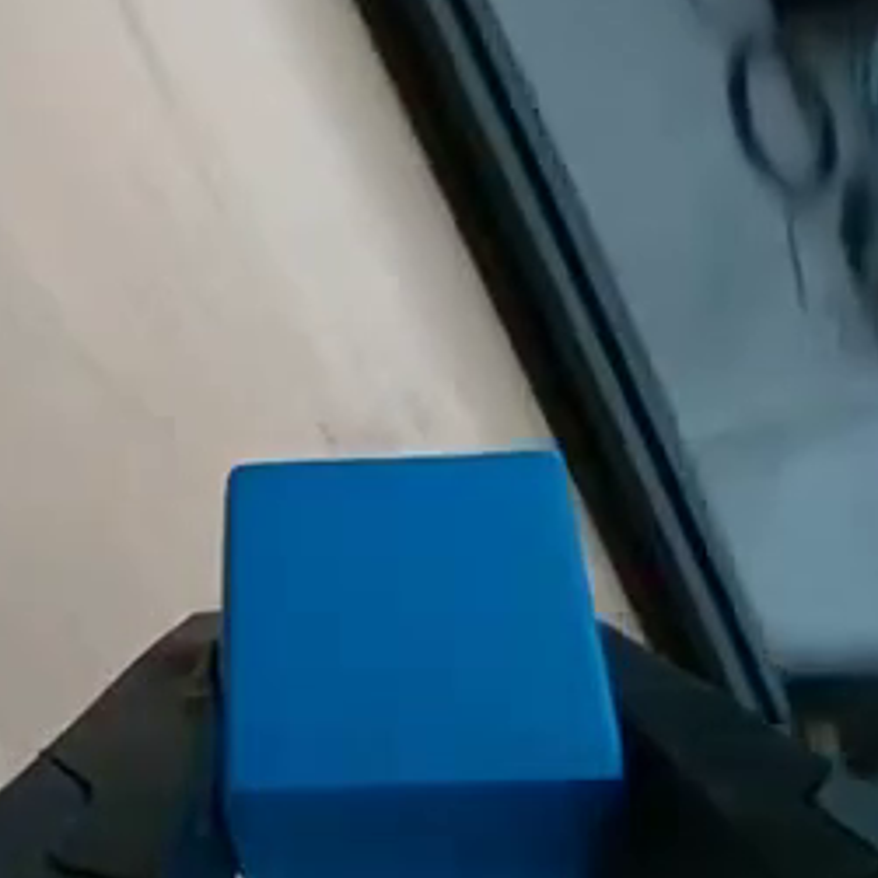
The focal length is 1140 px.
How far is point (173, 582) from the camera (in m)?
0.218
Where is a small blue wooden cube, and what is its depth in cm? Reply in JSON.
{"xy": [418, 680], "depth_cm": 8.4}
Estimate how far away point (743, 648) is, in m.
0.293
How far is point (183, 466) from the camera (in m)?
0.223
